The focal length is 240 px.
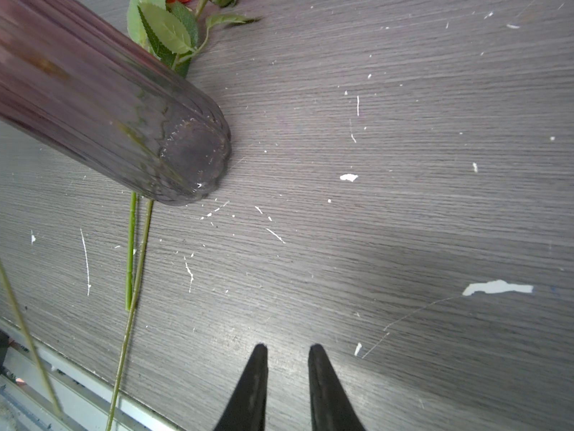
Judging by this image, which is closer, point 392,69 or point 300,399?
point 300,399

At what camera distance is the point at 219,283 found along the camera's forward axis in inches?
8.35

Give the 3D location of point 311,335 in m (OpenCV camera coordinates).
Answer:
(0.018, 0.082, 0.176)

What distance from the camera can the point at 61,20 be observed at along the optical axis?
133 millimetres

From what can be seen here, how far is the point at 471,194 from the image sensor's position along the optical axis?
0.511 feet

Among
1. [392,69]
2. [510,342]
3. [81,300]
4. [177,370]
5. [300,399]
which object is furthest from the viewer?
[81,300]

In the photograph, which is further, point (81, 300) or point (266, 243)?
point (81, 300)

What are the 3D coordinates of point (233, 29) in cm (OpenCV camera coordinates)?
(-5.8, -18.9, 26.4)

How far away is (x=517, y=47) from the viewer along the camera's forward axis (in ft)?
0.531

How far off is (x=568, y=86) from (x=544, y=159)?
0.046 m

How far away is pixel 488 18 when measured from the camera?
0.563 ft

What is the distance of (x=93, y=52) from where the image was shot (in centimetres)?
14.6

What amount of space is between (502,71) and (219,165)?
223mm

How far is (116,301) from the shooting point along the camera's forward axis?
0.253 metres

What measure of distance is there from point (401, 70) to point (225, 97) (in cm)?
16.5

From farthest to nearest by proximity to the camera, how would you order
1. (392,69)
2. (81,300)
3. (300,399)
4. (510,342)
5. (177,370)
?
(81,300) > (177,370) > (392,69) > (300,399) > (510,342)

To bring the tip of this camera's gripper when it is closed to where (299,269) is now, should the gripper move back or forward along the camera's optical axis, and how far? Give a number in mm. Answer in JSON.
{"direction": "forward", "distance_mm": 94}

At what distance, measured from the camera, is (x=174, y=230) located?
0.242 metres

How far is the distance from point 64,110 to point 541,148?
291 mm

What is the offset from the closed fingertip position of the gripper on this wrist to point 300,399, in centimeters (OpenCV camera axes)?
(1.0, 7.1, 7.6)

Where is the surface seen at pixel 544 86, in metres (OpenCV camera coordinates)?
(0.164, -0.077, 0.152)

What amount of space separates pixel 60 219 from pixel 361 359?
386 millimetres

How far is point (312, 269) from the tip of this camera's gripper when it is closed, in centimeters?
9.3

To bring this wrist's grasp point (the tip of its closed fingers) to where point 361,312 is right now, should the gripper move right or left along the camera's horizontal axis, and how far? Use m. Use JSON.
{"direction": "right", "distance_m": 0.052}

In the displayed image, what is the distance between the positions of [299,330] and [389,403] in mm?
70

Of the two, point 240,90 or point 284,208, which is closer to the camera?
point 284,208

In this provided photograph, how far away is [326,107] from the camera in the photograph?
20.6 centimetres
